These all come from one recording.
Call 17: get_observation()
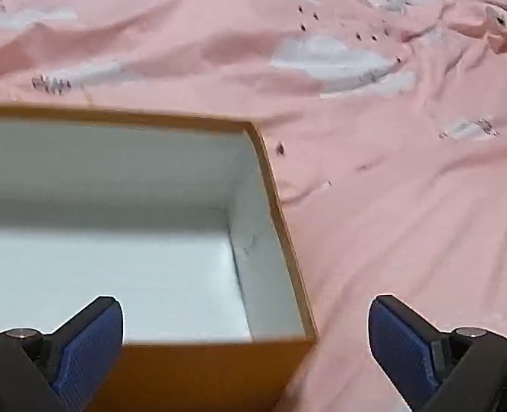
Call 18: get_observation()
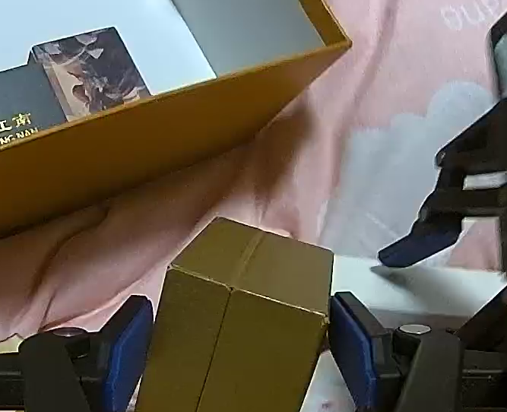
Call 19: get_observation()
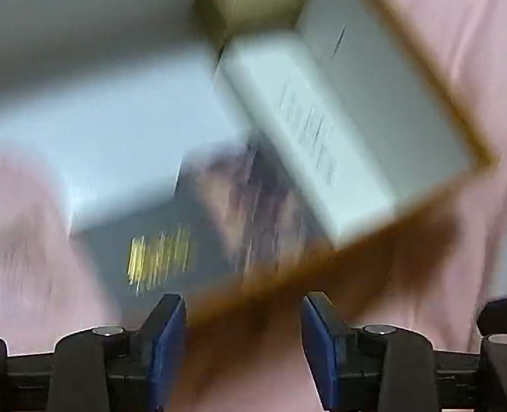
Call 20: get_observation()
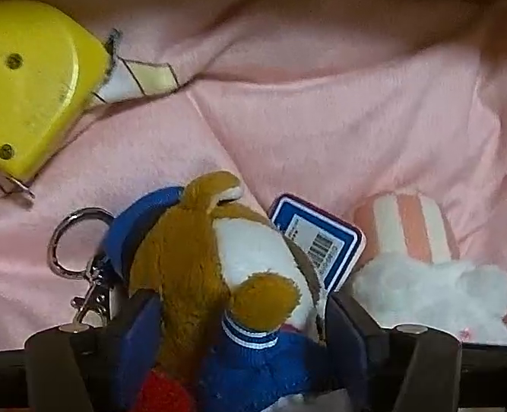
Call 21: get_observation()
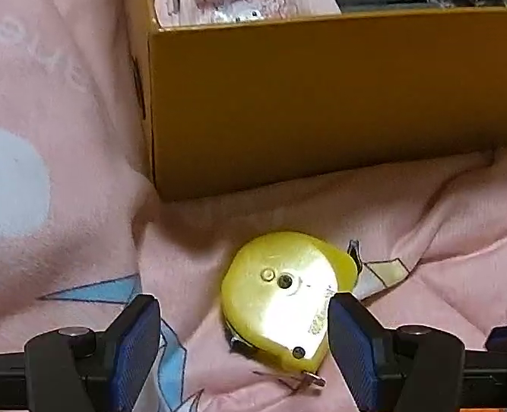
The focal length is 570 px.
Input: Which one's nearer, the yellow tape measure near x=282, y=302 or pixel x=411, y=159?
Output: It's the yellow tape measure near x=282, y=302.
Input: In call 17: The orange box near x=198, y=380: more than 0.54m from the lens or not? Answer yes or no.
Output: no
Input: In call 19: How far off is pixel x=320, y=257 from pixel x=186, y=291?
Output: About 0.087m.
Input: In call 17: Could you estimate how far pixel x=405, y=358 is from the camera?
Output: The camera is 0.111m from pixel x=405, y=358.
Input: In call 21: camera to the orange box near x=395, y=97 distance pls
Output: Its depth is about 0.208m.
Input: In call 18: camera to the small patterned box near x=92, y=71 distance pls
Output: 0.306m, roughly.
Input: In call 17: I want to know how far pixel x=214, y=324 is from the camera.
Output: 0.448m or so.
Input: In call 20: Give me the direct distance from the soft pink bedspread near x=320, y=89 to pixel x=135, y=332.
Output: Around 0.137m.
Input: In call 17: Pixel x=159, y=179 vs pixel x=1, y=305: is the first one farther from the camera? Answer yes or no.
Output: yes
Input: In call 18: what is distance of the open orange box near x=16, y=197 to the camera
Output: 0.226m, roughly.
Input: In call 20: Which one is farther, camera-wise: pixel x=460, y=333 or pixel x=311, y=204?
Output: I'd go with pixel x=311, y=204.
